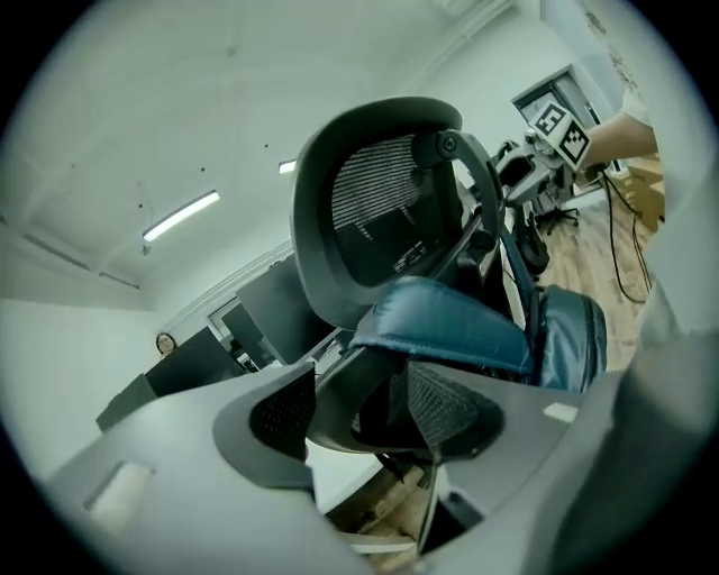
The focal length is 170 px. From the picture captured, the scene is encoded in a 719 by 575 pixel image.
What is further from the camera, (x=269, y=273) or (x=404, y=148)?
(x=269, y=273)

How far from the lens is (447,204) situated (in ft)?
0.58

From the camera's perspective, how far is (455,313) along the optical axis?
0.12 m

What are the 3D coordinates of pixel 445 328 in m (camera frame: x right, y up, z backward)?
(0.065, -0.034, -0.121)

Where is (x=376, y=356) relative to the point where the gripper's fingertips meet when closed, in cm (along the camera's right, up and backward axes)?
(0.4, -0.1, -1.3)

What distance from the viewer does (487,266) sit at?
0.16 meters

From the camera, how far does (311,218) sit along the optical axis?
135 millimetres

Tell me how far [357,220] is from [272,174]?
3.42m

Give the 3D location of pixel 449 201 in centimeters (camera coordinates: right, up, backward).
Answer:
(10.4, 9.8, -17.4)

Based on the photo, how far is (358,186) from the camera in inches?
5.62

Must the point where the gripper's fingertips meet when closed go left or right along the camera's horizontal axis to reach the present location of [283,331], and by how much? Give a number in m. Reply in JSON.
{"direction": "left", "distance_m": 0.250}

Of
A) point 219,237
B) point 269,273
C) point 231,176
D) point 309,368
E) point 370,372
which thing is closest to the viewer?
point 309,368

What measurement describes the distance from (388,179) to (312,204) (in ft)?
0.26

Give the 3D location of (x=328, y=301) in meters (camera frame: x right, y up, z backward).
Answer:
(-0.032, -0.016, -0.163)

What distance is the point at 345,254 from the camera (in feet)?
0.53

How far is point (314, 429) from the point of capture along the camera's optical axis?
0.357ft

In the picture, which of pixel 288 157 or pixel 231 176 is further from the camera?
pixel 288 157

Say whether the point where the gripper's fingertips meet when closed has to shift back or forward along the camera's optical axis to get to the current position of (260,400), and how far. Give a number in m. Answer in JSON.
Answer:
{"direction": "back", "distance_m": 0.051}

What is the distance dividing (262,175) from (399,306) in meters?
3.42

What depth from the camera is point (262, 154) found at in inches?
79.85

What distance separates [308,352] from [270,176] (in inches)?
128.77

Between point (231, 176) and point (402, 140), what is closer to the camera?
point (402, 140)

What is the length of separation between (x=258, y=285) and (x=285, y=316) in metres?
0.13

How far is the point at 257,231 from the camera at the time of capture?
275.6 centimetres

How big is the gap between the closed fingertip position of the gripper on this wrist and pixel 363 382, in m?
0.02

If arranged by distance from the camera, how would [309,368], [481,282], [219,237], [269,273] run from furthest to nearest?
[219,237] > [269,273] > [481,282] > [309,368]

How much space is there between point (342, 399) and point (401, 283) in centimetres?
10.3
